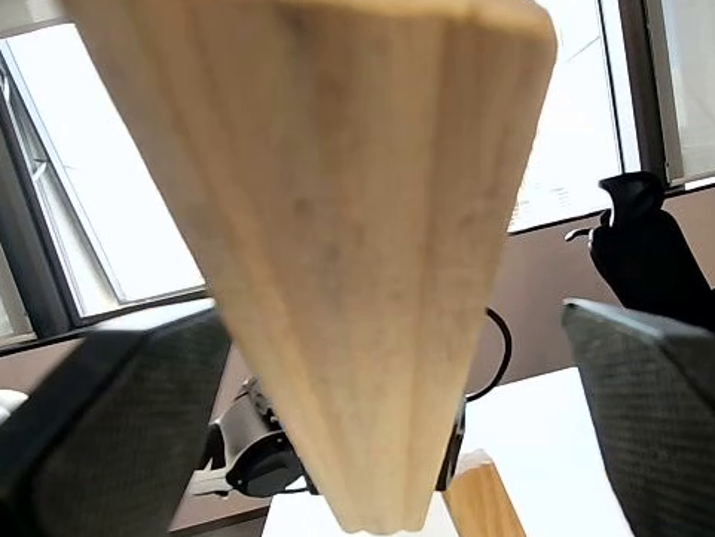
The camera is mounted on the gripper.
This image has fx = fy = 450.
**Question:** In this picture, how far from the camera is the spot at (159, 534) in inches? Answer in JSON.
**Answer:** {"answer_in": 2.6}

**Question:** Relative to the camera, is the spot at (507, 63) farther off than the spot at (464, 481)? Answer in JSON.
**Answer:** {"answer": false}

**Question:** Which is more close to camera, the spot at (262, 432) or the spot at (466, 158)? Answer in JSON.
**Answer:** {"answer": "spot at (466, 158)"}

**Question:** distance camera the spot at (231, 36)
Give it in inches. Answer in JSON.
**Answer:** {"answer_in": 1.7}

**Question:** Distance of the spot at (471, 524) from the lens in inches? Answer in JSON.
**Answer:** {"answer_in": 9.3}

